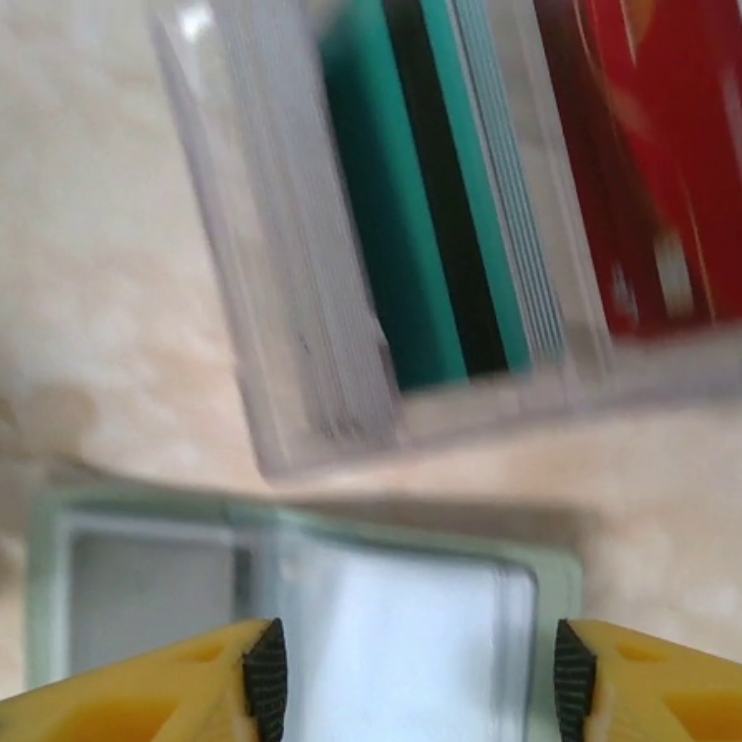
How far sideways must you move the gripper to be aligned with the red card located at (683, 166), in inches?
1.6 inches to the right.
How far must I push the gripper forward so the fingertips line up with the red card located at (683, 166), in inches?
1.5 inches.
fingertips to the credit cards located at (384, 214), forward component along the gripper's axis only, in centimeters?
6.5 centimeters.
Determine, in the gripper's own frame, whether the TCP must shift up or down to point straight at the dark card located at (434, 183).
Up.
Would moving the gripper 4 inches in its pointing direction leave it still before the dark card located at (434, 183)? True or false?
False.
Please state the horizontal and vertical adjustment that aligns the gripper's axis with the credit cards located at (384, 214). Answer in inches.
0.3 inches to the left / 2.0 inches up.
